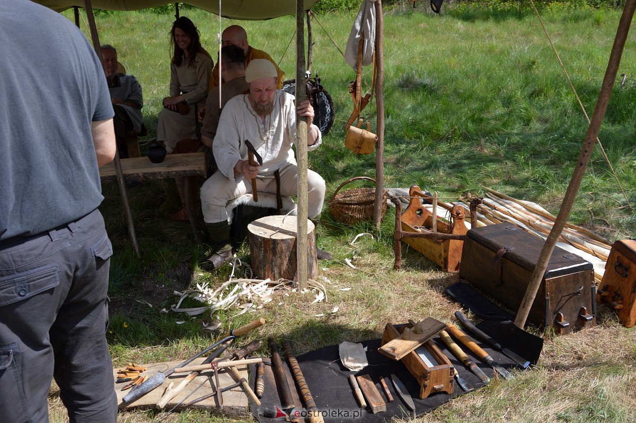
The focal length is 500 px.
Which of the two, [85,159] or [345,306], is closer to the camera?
[85,159]

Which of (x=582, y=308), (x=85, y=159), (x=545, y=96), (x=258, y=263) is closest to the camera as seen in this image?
(x=85, y=159)

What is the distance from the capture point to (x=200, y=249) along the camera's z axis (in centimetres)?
404

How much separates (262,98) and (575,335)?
8.58 feet

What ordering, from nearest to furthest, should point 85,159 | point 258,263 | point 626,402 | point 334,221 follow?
point 85,159 < point 626,402 < point 258,263 < point 334,221

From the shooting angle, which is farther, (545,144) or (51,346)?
(545,144)

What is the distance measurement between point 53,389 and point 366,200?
2.71 m

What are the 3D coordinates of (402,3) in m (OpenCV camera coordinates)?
(2.63, -6.45, 15.62)

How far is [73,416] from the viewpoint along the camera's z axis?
5.97 ft

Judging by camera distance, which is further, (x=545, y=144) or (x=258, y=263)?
(x=545, y=144)

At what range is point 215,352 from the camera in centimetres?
285

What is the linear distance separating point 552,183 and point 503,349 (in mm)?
2754

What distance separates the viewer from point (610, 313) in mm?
3209

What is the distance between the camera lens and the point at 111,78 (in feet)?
18.2

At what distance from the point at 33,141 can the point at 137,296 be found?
228cm

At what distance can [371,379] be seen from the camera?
2703 mm

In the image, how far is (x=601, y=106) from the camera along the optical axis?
7.95 ft

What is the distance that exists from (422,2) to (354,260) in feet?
41.9

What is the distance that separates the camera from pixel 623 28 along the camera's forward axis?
7.63 feet

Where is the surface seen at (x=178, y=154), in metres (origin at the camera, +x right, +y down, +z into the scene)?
(-1.15, -0.47, 4.14)

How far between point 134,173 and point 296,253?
131 cm

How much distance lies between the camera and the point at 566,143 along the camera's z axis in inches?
234

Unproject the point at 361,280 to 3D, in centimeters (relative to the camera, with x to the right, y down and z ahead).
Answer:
(32, 51, 371)
